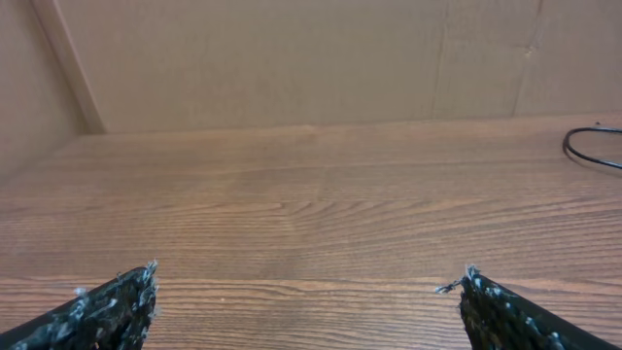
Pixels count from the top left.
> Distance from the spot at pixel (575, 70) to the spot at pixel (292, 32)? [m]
0.493 m
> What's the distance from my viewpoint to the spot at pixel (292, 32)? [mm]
541 mm
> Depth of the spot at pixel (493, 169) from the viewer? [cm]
43.5 cm
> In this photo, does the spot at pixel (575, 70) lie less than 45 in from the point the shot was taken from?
yes
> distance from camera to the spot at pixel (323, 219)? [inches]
14.7 in
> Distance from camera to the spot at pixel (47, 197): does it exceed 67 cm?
no
